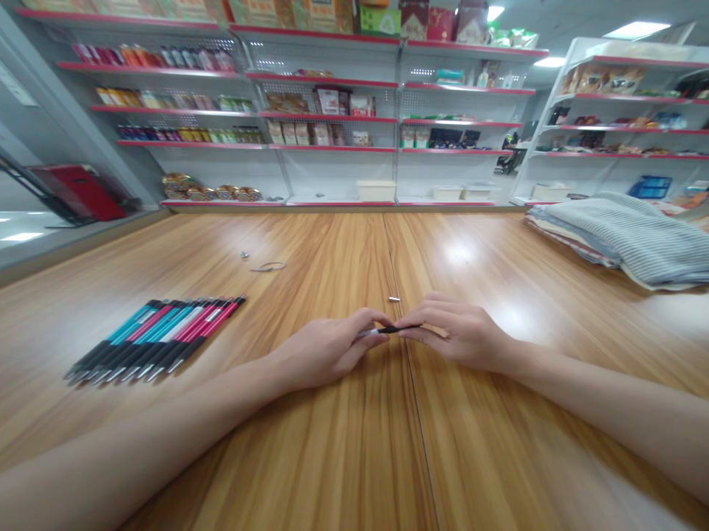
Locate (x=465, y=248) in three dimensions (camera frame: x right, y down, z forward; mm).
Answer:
(247, -50, 475)

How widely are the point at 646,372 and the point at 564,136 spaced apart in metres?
3.34

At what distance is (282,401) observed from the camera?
0.766 feet

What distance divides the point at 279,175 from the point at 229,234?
2.51 m

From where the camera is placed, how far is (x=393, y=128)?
212.6 centimetres

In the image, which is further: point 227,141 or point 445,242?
point 227,141

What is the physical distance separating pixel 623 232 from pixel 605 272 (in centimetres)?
10.4

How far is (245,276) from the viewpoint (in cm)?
44.0

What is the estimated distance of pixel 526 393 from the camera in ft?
0.65

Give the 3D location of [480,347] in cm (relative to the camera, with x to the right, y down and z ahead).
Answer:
(11.4, 9.9, 18.9)

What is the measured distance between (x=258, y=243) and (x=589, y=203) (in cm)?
77.5

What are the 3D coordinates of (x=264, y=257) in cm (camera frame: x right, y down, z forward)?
(-17.0, -2.2, 49.8)

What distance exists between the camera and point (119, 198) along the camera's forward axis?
9.977ft

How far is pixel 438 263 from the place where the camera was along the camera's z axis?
0.43 meters

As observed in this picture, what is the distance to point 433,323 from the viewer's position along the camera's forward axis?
201mm

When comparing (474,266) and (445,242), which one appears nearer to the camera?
(474,266)

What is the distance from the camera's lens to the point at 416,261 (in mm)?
441

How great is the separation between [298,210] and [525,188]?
127.06 inches

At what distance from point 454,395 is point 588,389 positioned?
0.378 ft

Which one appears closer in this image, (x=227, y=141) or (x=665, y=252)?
(x=665, y=252)

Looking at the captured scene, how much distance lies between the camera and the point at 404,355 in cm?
25.7
